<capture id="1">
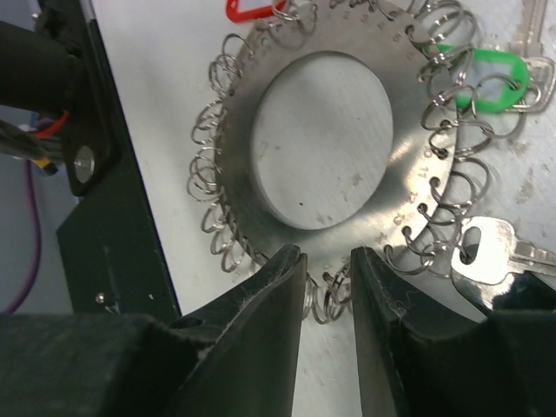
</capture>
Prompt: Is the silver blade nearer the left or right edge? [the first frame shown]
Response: Right

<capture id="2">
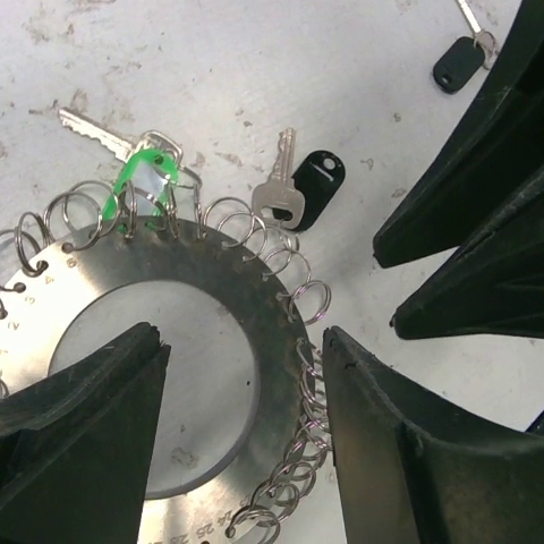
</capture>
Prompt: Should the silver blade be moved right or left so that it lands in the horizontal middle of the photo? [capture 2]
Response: Right

